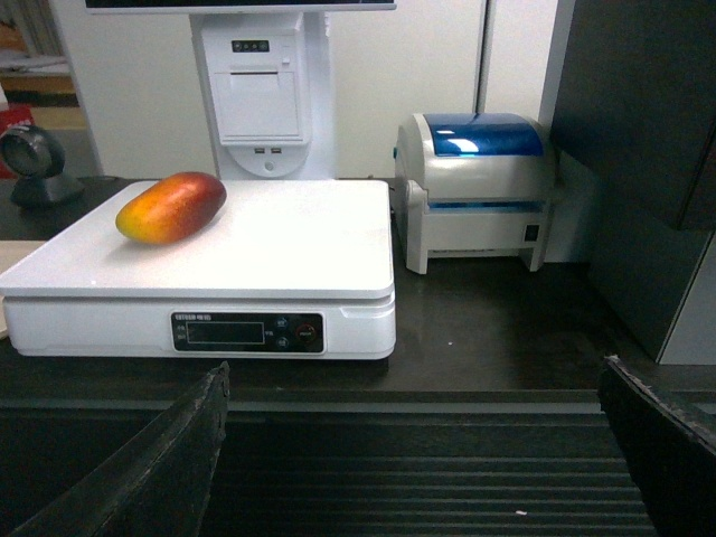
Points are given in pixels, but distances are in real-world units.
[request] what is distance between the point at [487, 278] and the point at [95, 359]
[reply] 43.6 centimeters
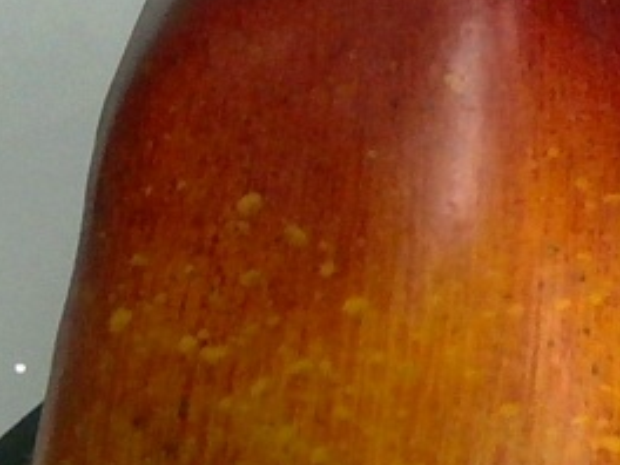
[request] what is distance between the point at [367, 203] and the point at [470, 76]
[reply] 1.1 centimeters
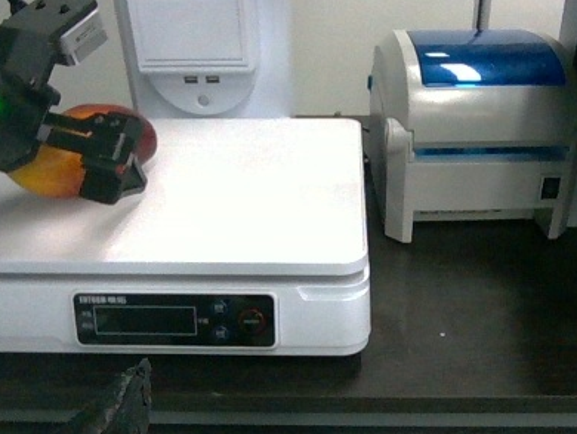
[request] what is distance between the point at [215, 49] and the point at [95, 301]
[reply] 34.0 centimeters
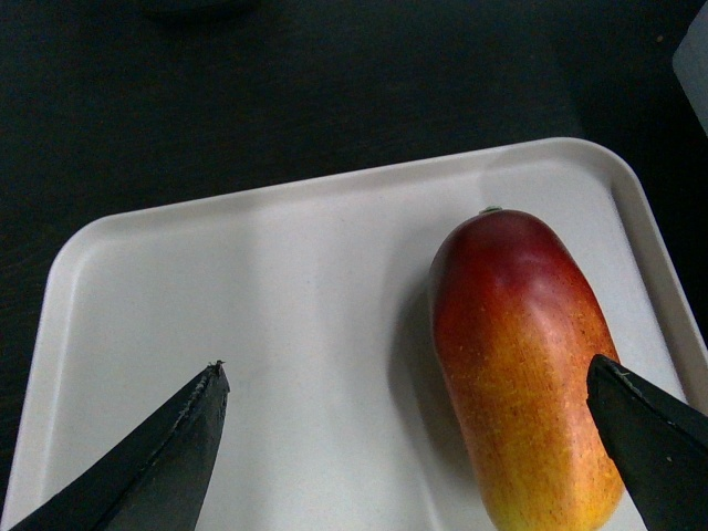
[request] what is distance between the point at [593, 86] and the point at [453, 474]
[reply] 20.8 centimeters
